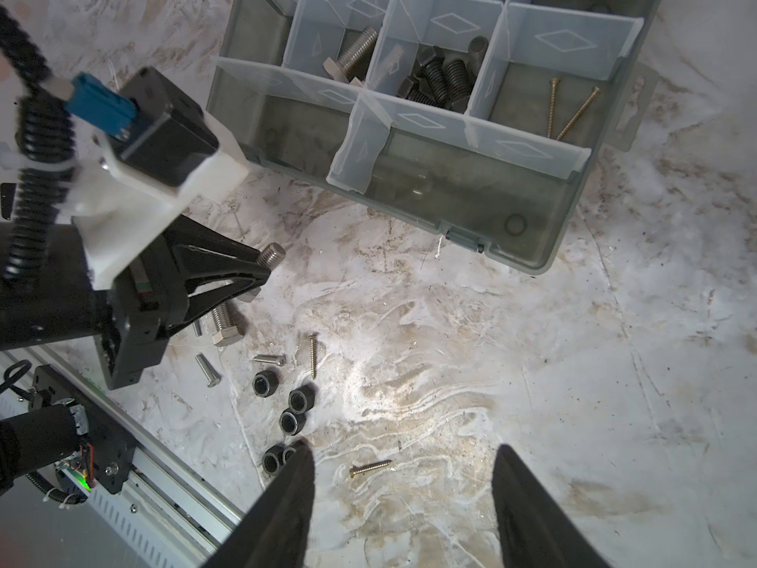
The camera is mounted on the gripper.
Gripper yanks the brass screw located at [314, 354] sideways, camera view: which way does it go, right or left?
right
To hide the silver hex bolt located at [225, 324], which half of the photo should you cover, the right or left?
left
